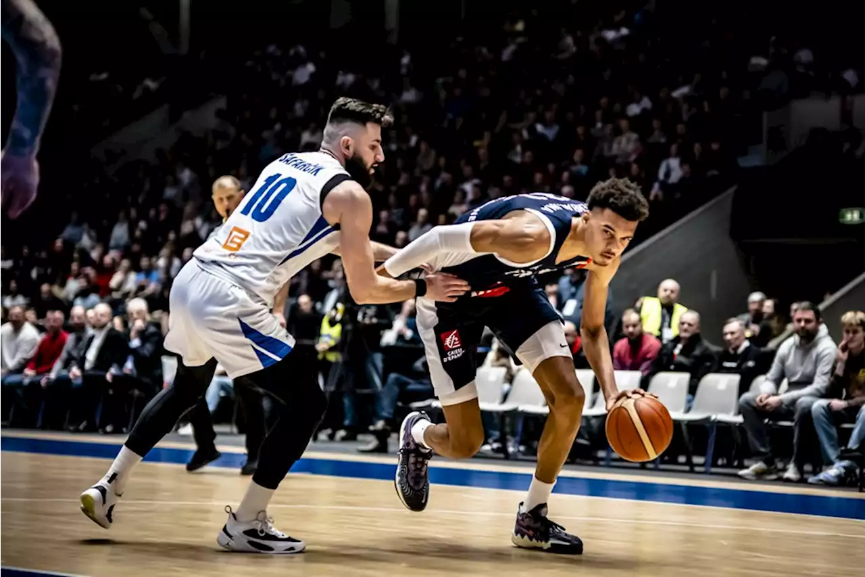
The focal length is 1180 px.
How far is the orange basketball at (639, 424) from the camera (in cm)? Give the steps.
Edge pixels: (605, 428), (673, 428)
True size ≈ 26.7 cm
Apparent size = 673 − 605 = 68 px
Depth = focal length × true size / apparent size = 1180 × 26.7 / 68 = 463.3 cm
